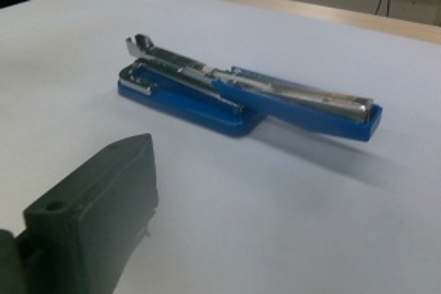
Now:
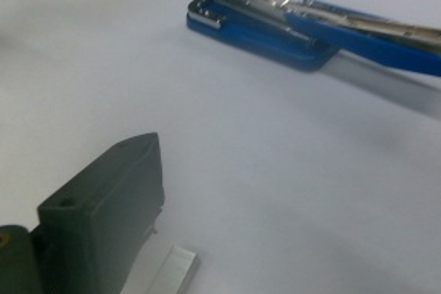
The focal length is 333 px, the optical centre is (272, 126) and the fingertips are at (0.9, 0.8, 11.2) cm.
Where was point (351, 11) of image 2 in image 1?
[275, 79]
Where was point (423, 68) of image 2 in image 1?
[341, 132]
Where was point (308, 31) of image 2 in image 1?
[235, 98]
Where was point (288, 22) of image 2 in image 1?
[216, 89]
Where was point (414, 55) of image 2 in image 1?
[332, 120]
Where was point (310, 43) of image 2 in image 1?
[238, 109]
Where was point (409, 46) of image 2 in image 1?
[327, 112]
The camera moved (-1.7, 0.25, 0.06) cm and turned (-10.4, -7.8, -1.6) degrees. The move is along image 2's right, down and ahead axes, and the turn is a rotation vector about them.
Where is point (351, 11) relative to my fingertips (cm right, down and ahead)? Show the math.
In image 1: (275, 79)
Lens distortion: small
Without the rotation = (275, 79) rotated by (10.4, 7.8, 1.6) degrees = (324, 15)
Parallax in x = 324 − 351 = -27 px
Pixels from centre = 324 − 272 = 52 px
Depth = (focal length × move right − pixels from centre × move ahead) / parallax = (333 × (-1.7) − 52 × 0.06) / (-27) = (-566.1 − 3.12) / (-27) = -569.22 / (-27) = 21.1 cm
Right of the camera = (x − centre x) × depth / focal length = (351 − 272) × 21.1 / 333 = 5.0 cm
Down from the camera = (y − centre y) × depth / focal length = (11 − 126) × 21.1 / 333 = -7.3 cm
From the fingertips = (right, down, depth) − fingertips = (5.0, -7.3, 21.1) − (0.9, 0.8, 11.2) = (4.1, -8.1, 9.9) cm
Between the fingers? no
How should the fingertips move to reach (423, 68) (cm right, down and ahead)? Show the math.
In image 1: (341, 132)
Lens distortion: small
Without the rotation = (341, 132) rotated by (10.4, 7.8, 1.6) degrees = (392, 73)
Parallax in x = 392 − 423 = -31 px
Pixels from centre = 392 − 272 = 120 px
Depth = (focal length × move right − pixels from centre × move ahead) / parallax = (333 × (-1.7) − 120 × 0.06) / (-31) = (-566.1 − 7.2) / (-31) = -573.3 / (-31) = 18.5 cm
Right of the camera = (x − centre x) × depth / focal length = (423 − 272) × 18.5 / 333 = 8.4 cm
Down from the camera = (y − centre y) × depth / focal length = (68 − 126) × 18.5 / 333 = -3.2 cm
From the fingertips = (right, down, depth) − fingertips = (8.4, -3.2, 18.5) − (0.9, 0.8, 11.2) = (7.5, -4.0, 7.3) cm
Between the fingers? no
